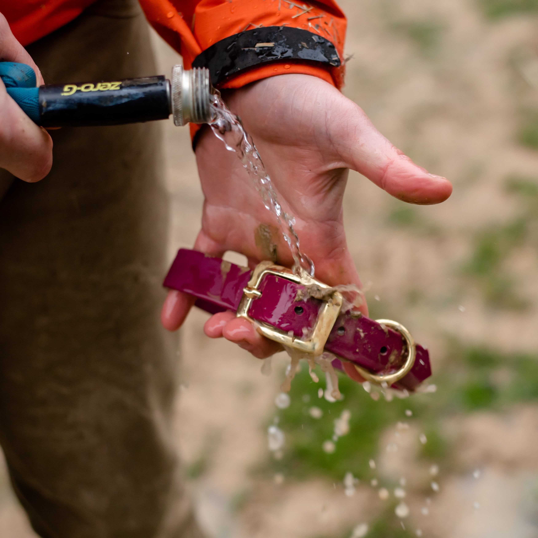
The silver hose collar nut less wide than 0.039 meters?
yep
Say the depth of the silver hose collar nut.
0.395 meters
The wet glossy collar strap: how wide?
0.029 meters
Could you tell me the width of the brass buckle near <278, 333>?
0.039 meters
